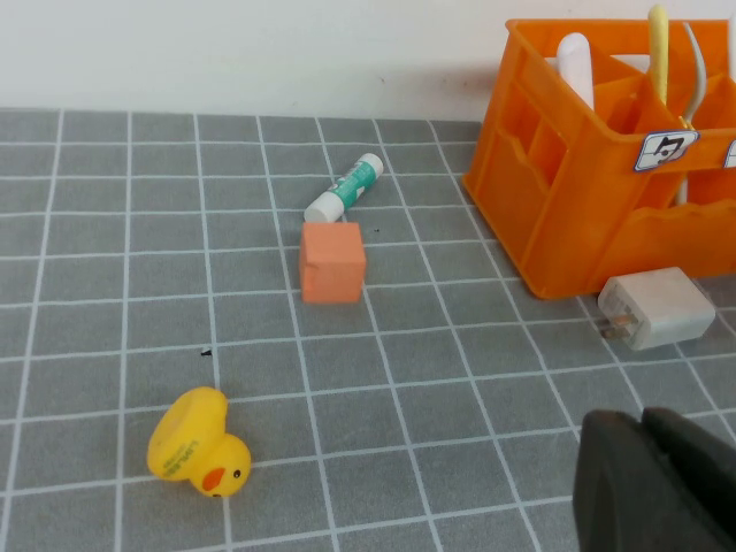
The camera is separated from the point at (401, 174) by 0.579 m.
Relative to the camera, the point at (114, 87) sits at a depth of 0.577 m.
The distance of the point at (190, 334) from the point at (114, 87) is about 0.263 m.
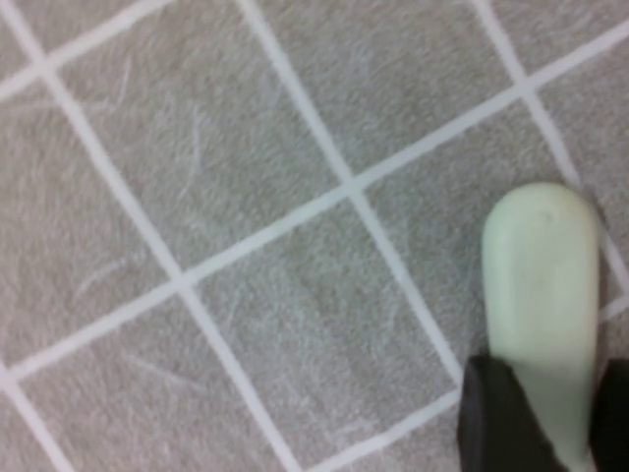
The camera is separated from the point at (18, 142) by 0.113 m.
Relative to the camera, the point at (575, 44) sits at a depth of 0.117 m.
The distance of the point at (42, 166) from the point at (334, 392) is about 0.072 m.
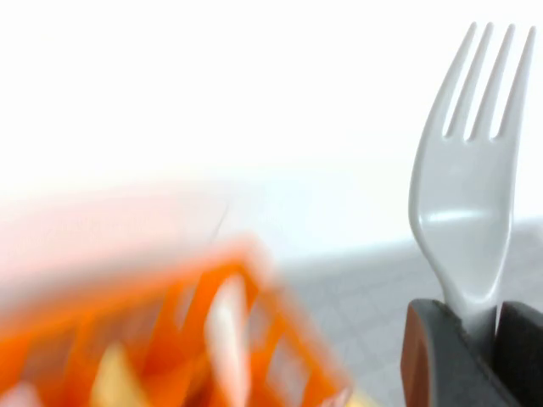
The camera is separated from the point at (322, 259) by 0.649 m.
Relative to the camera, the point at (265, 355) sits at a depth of 0.458 m.
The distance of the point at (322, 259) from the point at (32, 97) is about 0.400 m.
